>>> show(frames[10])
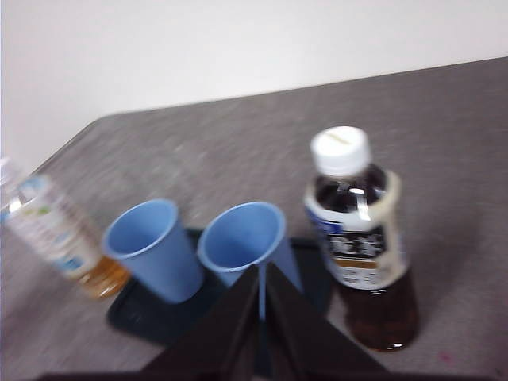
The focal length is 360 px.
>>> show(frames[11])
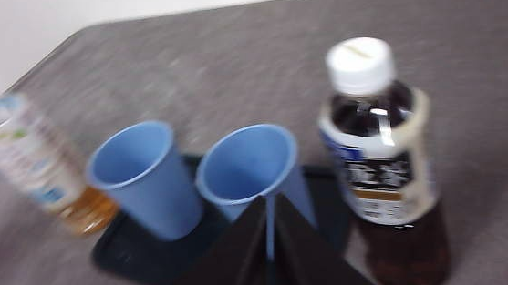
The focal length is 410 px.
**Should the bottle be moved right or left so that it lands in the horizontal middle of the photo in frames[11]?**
Left

